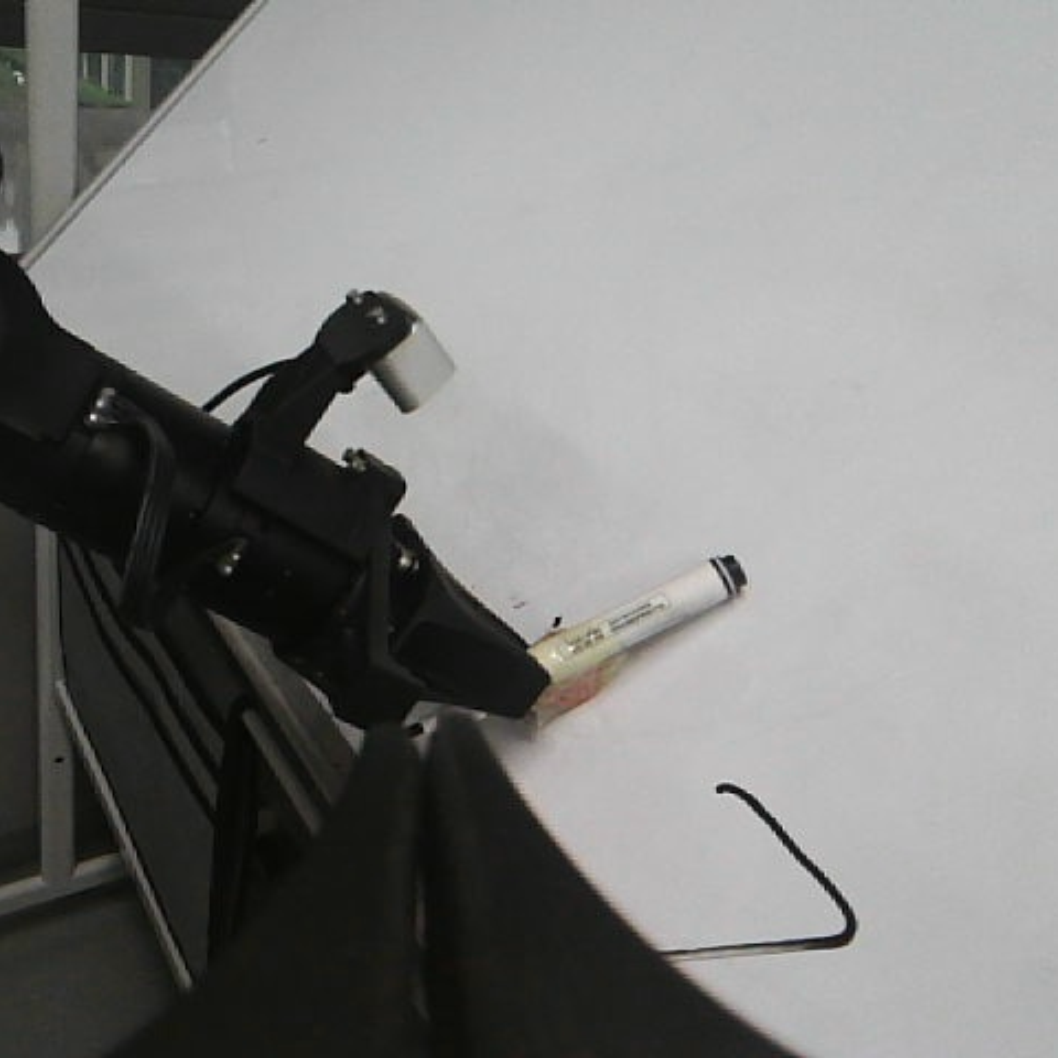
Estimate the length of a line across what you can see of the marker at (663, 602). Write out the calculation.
Actual span ≈ 7.8 cm
Opposite edges: (552, 677), (732, 557)
Span in pixels = √((732 - 552)² + (677 - 557)²) = 216 px
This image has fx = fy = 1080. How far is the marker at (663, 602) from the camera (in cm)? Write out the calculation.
Distance from the camera = focal length · actual span / span in pixels = 1080 · 7.8 / 216 = 39.0 cm
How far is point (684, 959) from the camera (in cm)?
33.8
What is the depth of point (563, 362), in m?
0.488
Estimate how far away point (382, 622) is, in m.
0.304
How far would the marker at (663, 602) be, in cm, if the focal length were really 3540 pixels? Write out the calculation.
Distance from the camera = focal length · actual span / span in pixels = 3540 · 7.8 / 216 = 127.8 cm
